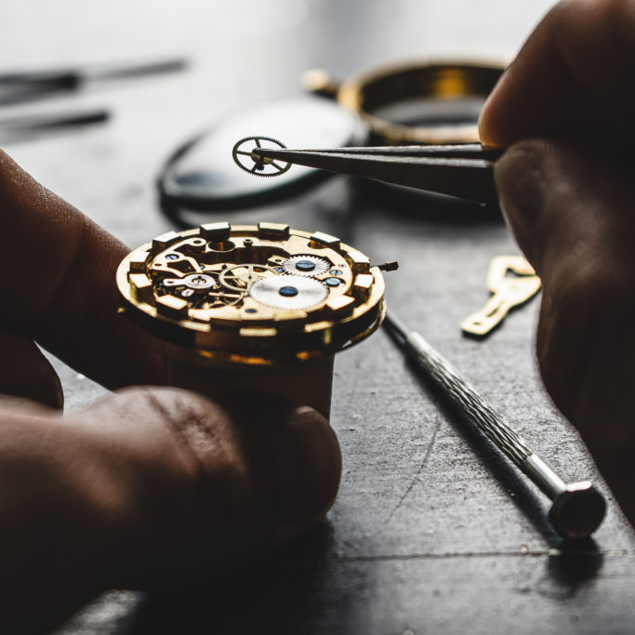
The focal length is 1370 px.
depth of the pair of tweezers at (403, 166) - 6.4 inches
